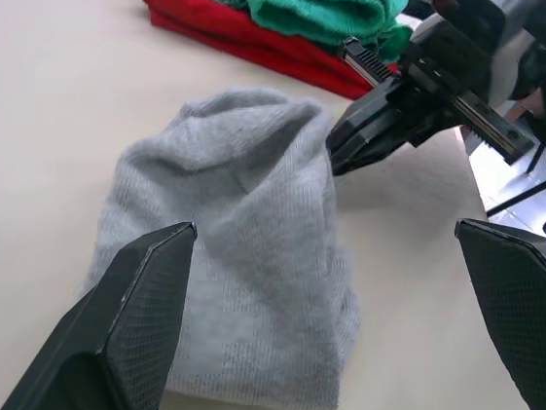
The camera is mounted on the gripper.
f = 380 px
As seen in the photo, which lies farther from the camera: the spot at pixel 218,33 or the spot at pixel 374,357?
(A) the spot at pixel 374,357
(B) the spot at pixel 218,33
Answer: (B)
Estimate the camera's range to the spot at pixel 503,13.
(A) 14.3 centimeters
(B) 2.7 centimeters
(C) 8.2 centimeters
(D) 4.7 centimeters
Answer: (A)
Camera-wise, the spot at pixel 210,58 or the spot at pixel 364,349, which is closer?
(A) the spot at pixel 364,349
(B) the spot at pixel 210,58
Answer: (A)
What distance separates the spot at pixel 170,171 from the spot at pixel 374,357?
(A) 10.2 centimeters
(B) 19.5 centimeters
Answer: (A)
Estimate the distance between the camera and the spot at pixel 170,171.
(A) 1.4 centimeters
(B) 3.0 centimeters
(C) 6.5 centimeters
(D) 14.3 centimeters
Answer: (D)
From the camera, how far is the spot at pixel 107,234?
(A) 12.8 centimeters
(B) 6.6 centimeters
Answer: (A)
